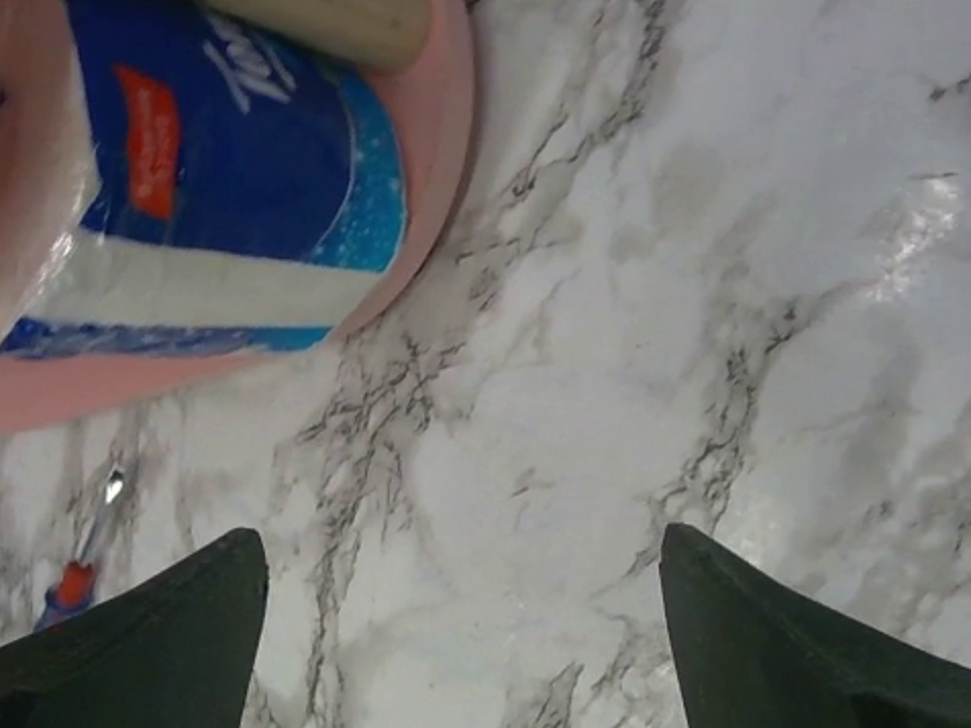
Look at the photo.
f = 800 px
Which horizontal direction in the frame leads the marble at 780,284 to the roll at 131,174?
left
The roll at 131,174 stays where it is. Does the marble at 780,284 need to move up or down in the image to get there?
up
